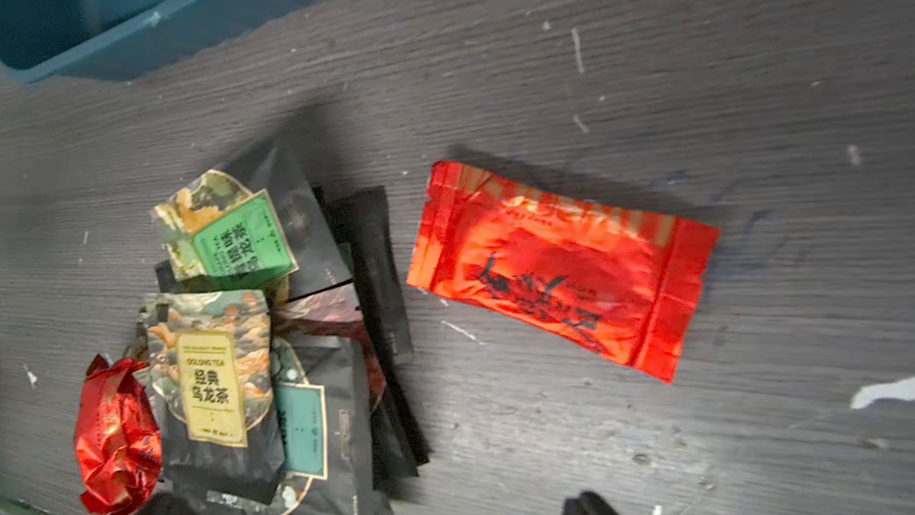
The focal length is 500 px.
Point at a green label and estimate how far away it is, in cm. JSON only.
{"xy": [244, 250], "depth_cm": 23.8}
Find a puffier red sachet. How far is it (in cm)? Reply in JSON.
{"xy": [595, 272], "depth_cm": 18.7}
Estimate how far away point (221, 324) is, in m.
0.231
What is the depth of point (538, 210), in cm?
19.4
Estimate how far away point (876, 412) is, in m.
0.161
